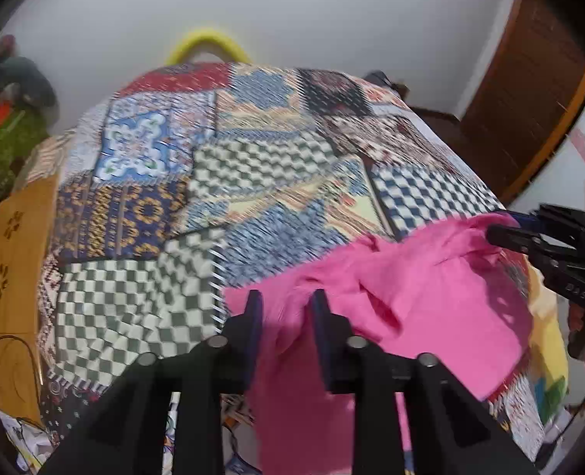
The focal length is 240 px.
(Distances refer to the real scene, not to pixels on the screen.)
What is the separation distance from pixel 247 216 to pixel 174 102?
28.9cm

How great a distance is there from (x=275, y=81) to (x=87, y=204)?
422 mm

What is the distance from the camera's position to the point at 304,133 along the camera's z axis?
0.341m

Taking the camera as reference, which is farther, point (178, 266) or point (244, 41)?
point (244, 41)

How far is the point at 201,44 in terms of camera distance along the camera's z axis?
0.782 metres

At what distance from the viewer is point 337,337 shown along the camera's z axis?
83mm

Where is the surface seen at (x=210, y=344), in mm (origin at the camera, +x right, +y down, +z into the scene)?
(-29, 38, 76)

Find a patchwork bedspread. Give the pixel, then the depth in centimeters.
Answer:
(210, 190), 29.0 centimeters

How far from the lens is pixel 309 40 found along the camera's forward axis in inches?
36.62

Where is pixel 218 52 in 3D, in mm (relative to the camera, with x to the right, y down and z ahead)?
(-357, -907, 855)

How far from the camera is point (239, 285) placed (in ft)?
0.640

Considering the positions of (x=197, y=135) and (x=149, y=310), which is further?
(x=197, y=135)

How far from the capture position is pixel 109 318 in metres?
0.209

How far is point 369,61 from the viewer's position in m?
1.114

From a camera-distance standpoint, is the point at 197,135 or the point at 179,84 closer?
the point at 197,135

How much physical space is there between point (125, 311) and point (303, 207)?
24.6 cm

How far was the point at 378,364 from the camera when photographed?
0.215 ft

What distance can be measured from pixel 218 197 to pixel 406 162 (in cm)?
24.7

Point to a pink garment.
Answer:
(434, 298)
